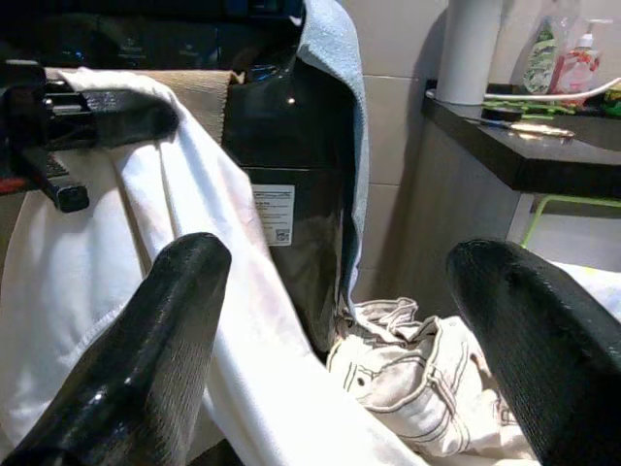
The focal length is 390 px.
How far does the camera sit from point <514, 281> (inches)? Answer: 3.0in, roughly.
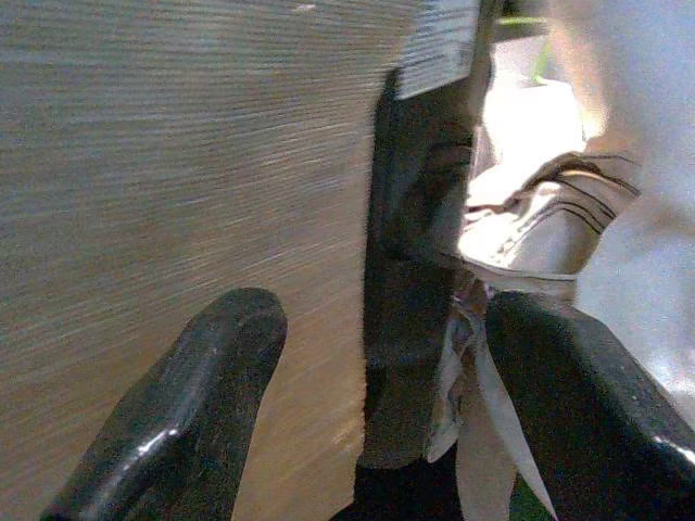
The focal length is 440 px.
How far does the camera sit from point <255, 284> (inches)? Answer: 5.3in, roughly.
